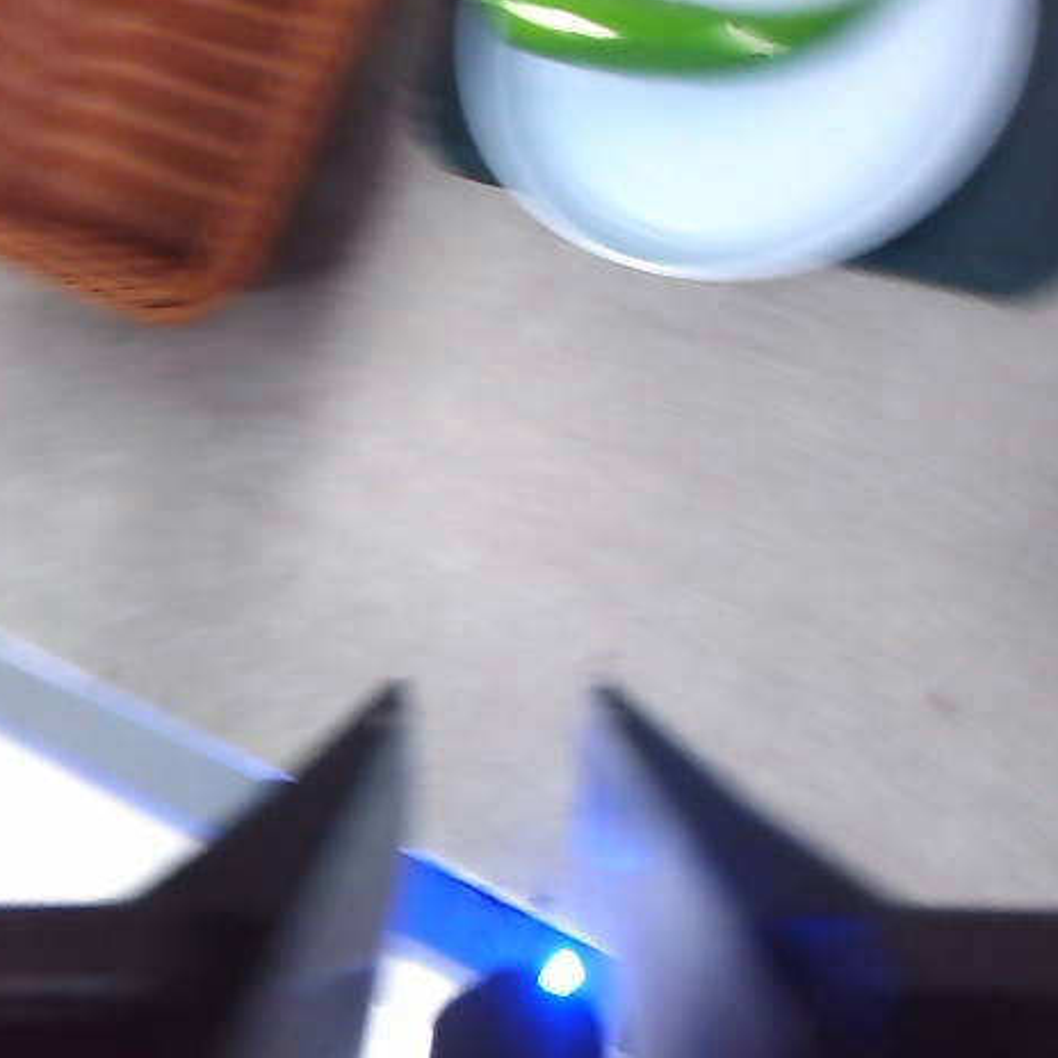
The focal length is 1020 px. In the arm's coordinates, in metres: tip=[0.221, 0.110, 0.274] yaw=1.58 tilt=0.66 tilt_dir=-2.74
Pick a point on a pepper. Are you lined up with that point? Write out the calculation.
Pepper: at (687, 21)
Going straight down, the gripper lands at: (697, 738)
Error right in the image: about 0.009 m
Error up in the image: about 0.261 m
Image right, in the arm's axes = (cos(yaw), sin(yaw)) = (cos(1.58), sin(1.58)) = (-0.009, 1.000)
Image up, in the arm's axes = (-sin(yaw), cos(yaw)) = (-1.000, -0.009)
Move = error right * image right + error up * image up = 0.009 * (-0.009, 1.000) + 0.261 * (-1.000, -0.009) = (-0.261, 0.007) m
New position = tip + move = (0.221, 0.110) + (-0.261, 0.007) = (-0.040, 0.117) m
Distance to move = sqrt((-0.261)^2 + 0.007^2) = 0.261 m
Lined up (within 0.02 m)? 0.261 >= 0.02, so no
